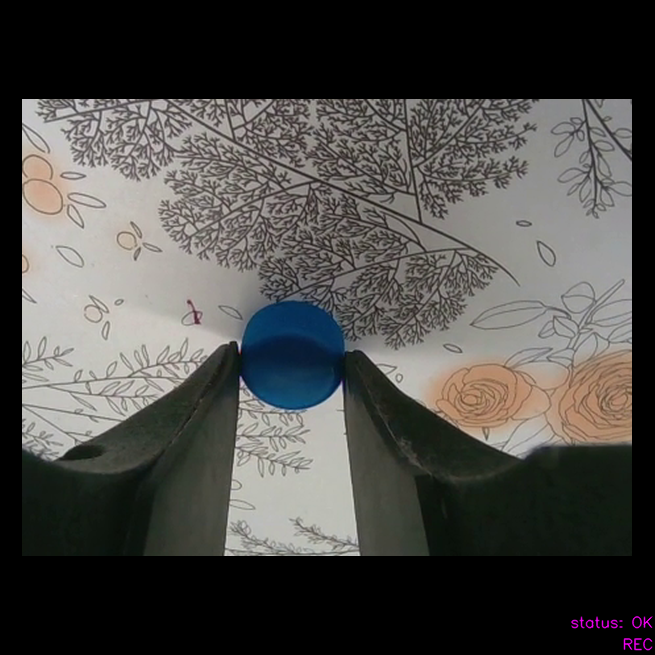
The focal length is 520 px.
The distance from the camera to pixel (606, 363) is 16 centimetres.
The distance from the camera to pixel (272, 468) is 19 centimetres.
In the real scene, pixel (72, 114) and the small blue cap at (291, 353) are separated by 8 centimetres, point to point.
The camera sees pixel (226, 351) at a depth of 14 centimetres.
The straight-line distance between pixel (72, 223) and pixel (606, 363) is 16 centimetres.
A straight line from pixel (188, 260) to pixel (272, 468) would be 8 centimetres long.
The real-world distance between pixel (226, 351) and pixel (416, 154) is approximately 7 centimetres.
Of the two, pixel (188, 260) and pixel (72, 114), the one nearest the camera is pixel (72, 114).
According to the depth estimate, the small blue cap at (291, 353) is 14 centimetres from the camera.
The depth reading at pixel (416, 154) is 13 centimetres.
